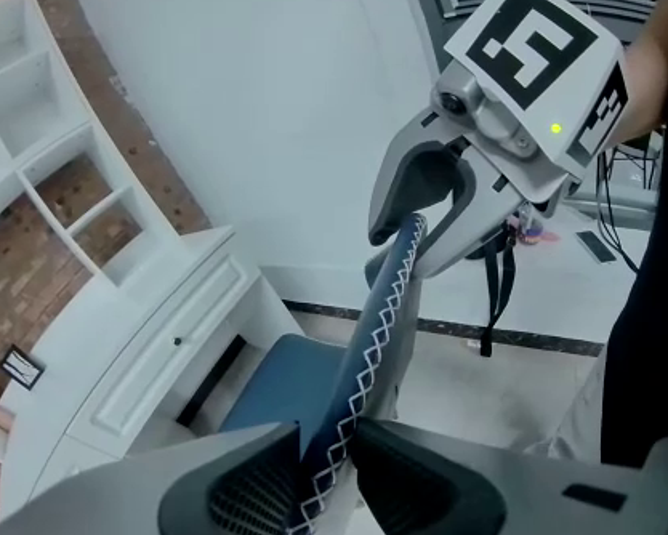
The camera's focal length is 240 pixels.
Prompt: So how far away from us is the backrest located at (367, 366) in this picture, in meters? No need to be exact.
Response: I'd estimate 0.11 m.

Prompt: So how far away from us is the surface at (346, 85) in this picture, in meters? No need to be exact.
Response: I'd estimate 0.54 m.

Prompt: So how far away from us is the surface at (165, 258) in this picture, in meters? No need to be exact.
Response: I'd estimate 0.63 m.

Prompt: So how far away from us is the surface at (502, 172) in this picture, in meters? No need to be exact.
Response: I'd estimate 0.11 m.

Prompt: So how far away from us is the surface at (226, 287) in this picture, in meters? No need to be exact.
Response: I'd estimate 0.59 m.

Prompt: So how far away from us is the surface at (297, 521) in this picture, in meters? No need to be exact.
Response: I'd estimate 0.07 m.

